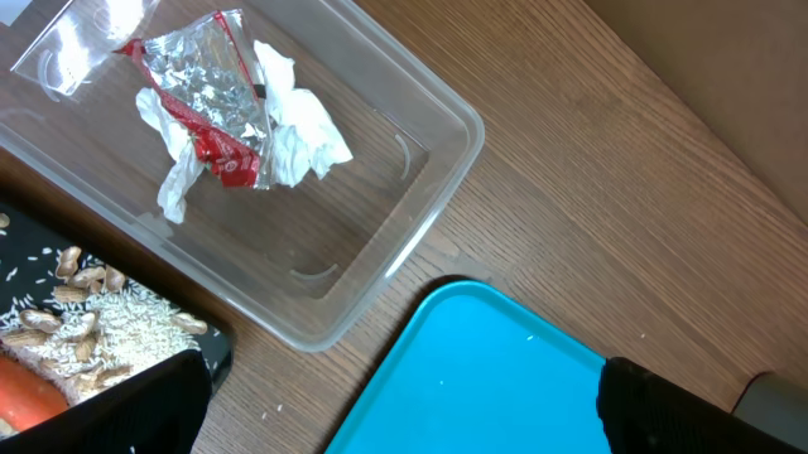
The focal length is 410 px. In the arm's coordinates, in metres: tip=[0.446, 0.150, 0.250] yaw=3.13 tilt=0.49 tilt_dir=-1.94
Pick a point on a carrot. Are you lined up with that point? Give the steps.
Carrot: pixel (32, 399)
Spot straight below the gripper: (348, 268)
Offset right in the image ≈ -0.220 m
Offset up in the image ≈ -0.089 m
Image right, in the arm's axes = (cos(yaw), sin(yaw)) = (cos(3.13), sin(3.13)) = (-1.000, 0.012)
Image up, in the arm's axes = (-sin(yaw), cos(yaw)) = (-0.012, -1.000)
Move = offset right × image right + offset up × image up = -0.220 × (-1.000, 0.012) + (-0.089) × (-0.012, -1.000) = (0.221, 0.086) m
New position = tip + move = (0.446, 0.150) + (0.221, 0.086) = (0.667, 0.236) m
Distance to move = √(0.221² + 0.086²) = 0.237 m
Lined up (within 0.02 m)? 0.237 ≥ 0.02, so no
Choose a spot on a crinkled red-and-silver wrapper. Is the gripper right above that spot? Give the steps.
Crinkled red-and-silver wrapper: pixel (195, 62)
Spot straight below the gripper: (348, 268)
Offset right in the image ≈ -0.107 m
Offset up in the image ≈ 0.143 m
Image right, in the arm's axes = (cos(yaw), sin(yaw)) = (cos(3.13), sin(3.13)) = (-1.000, 0.012)
Image up, in the arm's axes = (-sin(yaw), cos(yaw)) = (-0.012, -1.000)
Move = offset right × image right + offset up × image up = -0.107 × (-1.000, 0.012) + 0.143 × (-0.012, -1.000) = (0.105, -0.144) m
New position = tip + move = (0.446, 0.150) + (0.105, -0.144) = (0.551, 0.006) m
Distance to move = √(0.105² + (-0.144)²) = 0.178 m
Lined up (within 0.02 m)? 0.178 ≥ 0.02, so no
